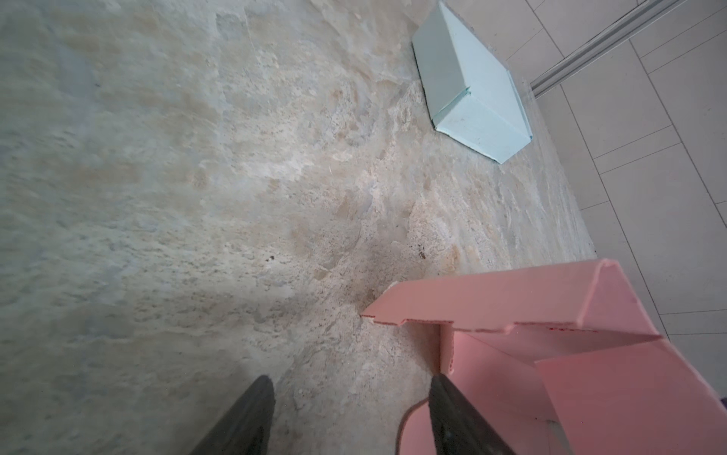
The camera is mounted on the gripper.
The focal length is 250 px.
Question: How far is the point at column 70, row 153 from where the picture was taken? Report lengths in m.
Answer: 0.090

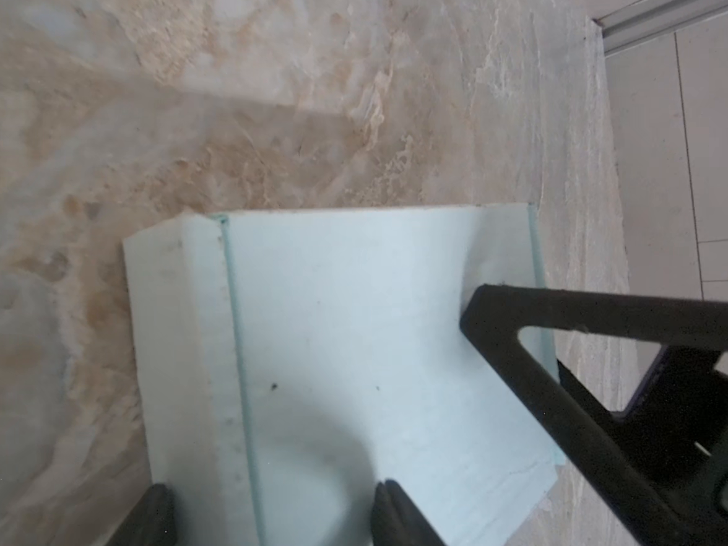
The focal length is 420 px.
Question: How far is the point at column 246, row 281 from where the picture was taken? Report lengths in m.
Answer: 0.075

